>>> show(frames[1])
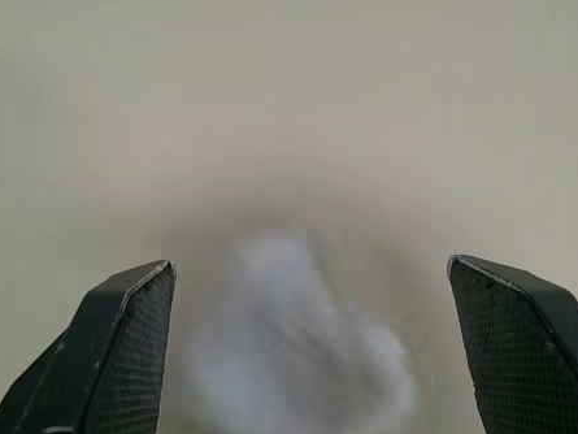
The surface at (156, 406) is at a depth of 0.08 m.
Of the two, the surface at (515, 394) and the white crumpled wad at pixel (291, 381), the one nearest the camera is the surface at (515, 394).
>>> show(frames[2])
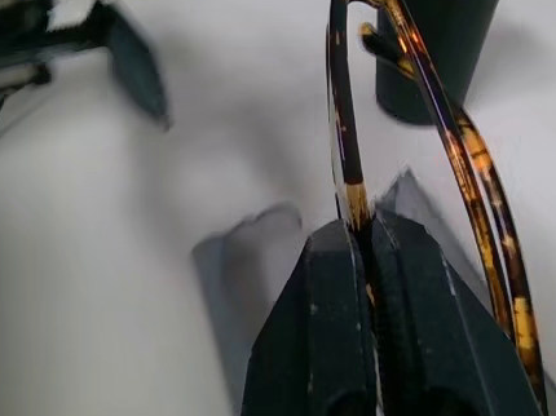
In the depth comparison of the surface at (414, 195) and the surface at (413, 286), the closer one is the surface at (413, 286).
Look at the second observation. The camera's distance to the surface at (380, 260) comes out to 0.08 m.
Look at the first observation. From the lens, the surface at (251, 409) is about 0.11 m away.
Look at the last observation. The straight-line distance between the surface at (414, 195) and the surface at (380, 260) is 0.20 m.
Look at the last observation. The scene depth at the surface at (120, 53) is 0.21 m.
